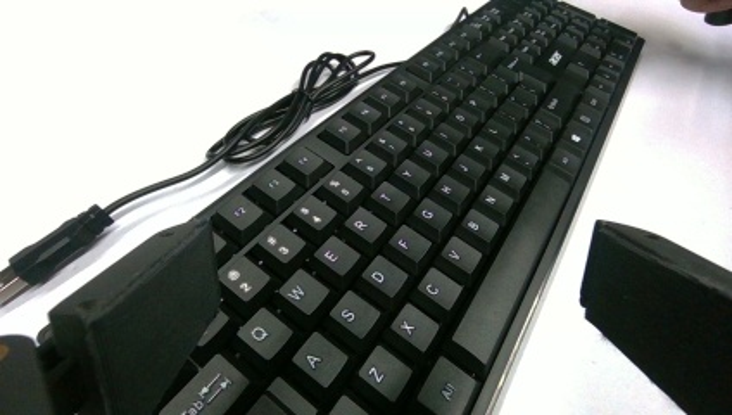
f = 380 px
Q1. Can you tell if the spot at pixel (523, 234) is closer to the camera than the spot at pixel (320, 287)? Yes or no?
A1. No.

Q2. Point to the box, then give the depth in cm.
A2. Not found.

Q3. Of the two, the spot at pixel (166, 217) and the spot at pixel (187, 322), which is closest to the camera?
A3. The spot at pixel (187, 322).

